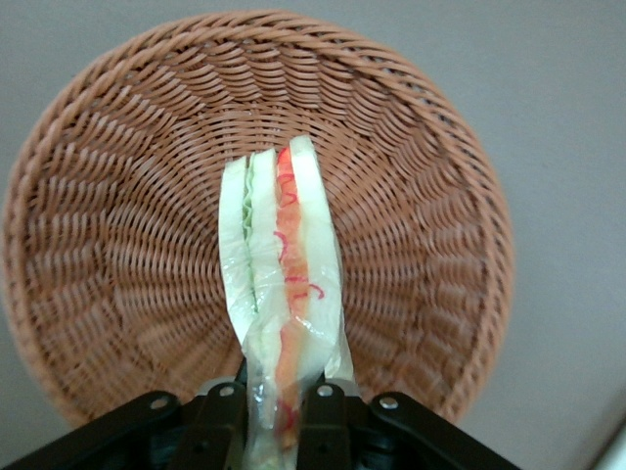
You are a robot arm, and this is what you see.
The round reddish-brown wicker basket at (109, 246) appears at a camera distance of 0.258 m.
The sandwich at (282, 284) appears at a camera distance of 0.159 m.
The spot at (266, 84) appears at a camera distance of 0.225 m.
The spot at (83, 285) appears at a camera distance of 0.249 m.
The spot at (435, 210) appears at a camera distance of 0.235 m.
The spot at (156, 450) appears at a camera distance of 0.104 m.
